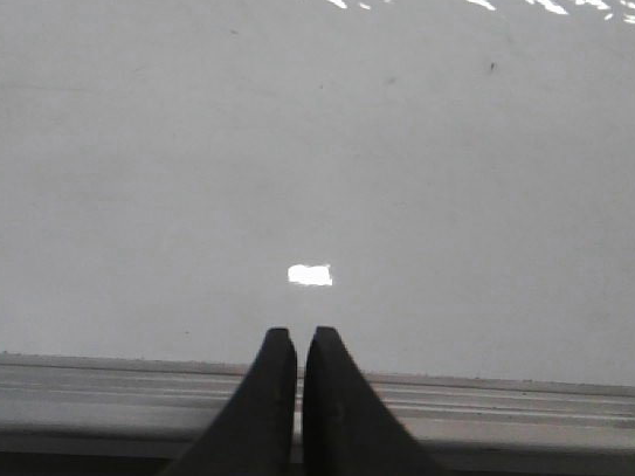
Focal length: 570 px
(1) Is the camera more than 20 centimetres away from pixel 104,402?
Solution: no
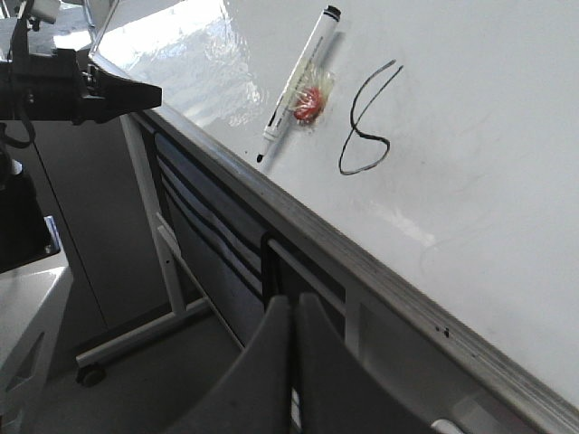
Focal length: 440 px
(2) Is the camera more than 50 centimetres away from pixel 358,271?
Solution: no
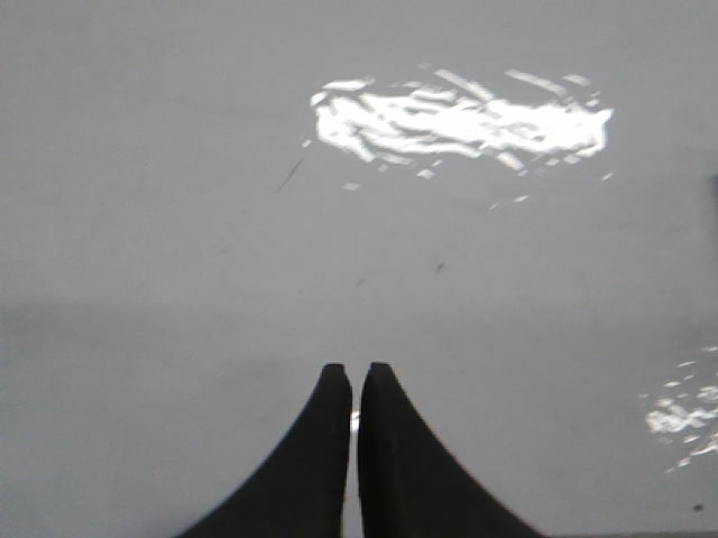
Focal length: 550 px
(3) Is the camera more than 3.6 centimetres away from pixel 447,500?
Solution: yes
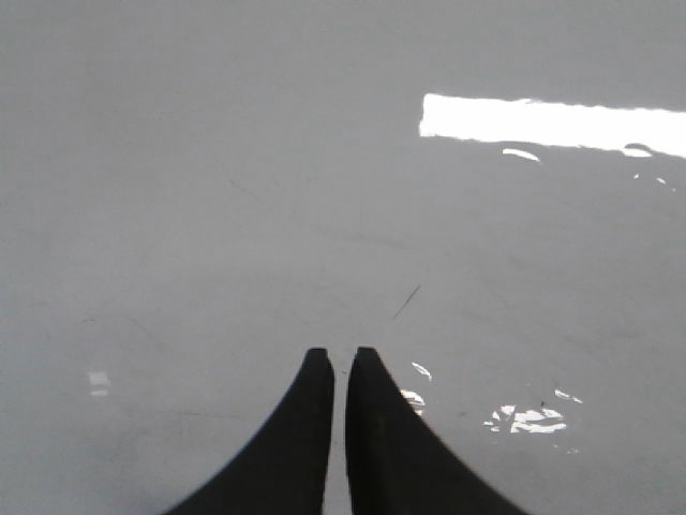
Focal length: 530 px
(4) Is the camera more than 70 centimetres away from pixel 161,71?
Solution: no
